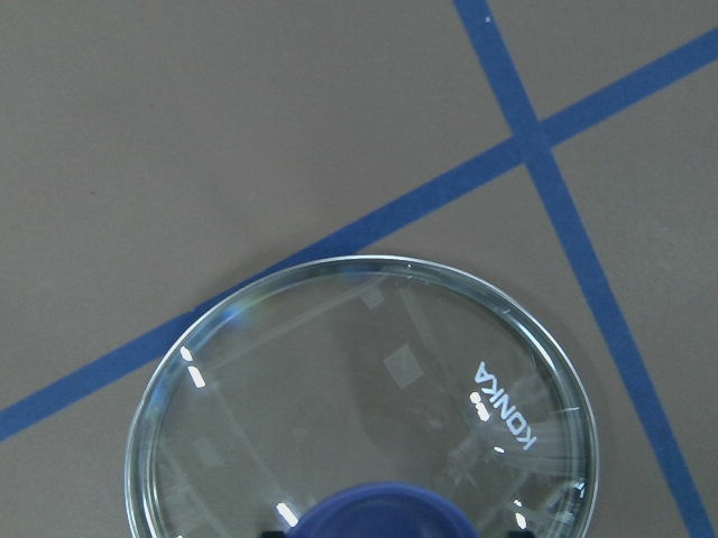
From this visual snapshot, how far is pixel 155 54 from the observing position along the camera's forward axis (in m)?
0.173

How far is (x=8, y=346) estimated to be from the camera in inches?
7.40

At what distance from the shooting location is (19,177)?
17.7 cm

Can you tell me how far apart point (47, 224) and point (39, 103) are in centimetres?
4.1

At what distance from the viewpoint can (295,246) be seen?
188 millimetres

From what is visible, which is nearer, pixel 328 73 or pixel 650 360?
pixel 328 73

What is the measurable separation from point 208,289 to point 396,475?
10.2 centimetres

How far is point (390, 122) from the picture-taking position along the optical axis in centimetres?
18.1

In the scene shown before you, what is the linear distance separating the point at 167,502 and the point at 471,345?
13.2 cm

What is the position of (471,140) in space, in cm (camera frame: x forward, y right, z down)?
(18.3, 4.0, -4.6)

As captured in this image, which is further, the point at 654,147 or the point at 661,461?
the point at 661,461

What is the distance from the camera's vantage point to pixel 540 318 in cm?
19.8

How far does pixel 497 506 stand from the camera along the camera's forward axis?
20.7 centimetres

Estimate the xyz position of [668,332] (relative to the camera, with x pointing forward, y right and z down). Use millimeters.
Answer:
(202, 120, 24)

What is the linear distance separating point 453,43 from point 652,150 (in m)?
0.082

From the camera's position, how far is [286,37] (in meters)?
0.174

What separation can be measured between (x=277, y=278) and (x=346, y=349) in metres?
0.037

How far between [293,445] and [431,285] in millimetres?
81

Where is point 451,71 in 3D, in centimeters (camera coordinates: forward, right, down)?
(17.9, 3.2, -6.9)

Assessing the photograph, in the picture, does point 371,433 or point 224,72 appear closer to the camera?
point 224,72

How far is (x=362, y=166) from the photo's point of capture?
0.183m
